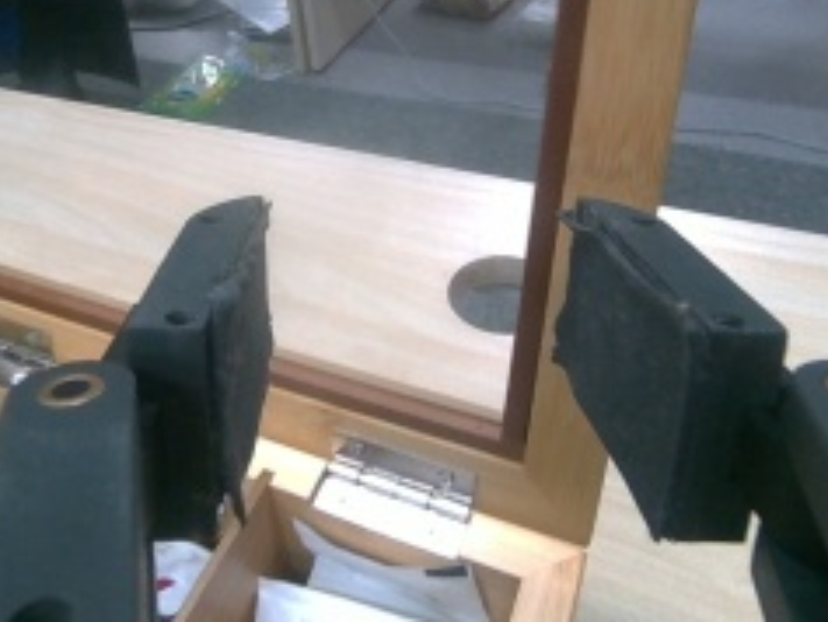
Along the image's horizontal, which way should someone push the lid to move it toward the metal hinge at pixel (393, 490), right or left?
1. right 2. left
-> 1.
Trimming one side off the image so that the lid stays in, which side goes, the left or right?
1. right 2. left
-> 1.
